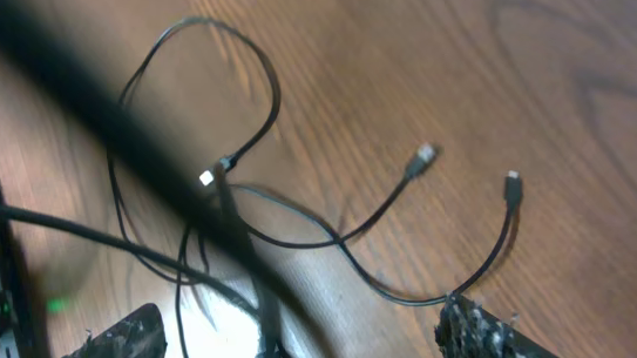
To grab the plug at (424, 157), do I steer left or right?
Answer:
Right
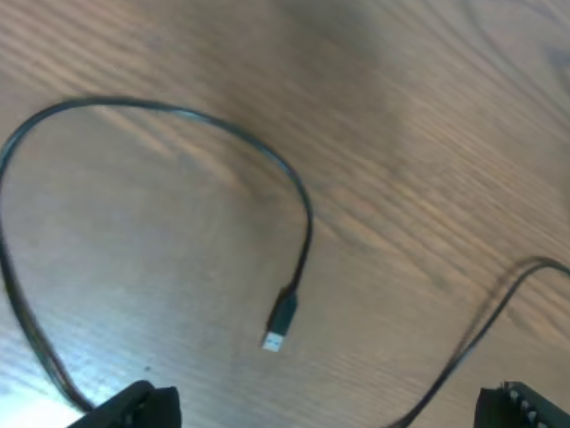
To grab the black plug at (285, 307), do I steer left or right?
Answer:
Left
